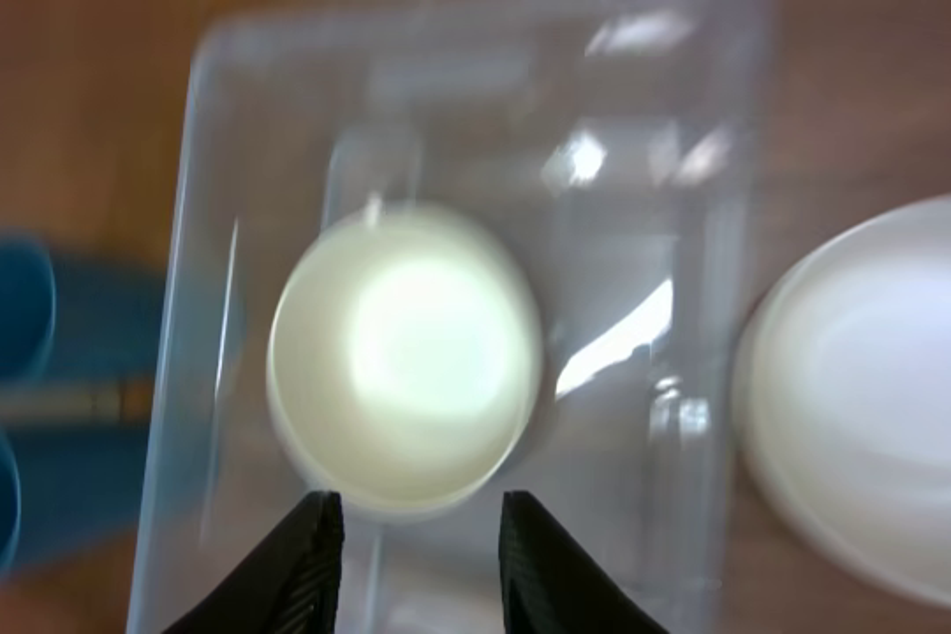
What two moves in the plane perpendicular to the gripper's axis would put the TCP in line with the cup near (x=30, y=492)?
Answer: 21.4 centimeters left; 15.1 centimeters down
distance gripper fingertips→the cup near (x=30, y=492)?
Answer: About 31.4 centimeters
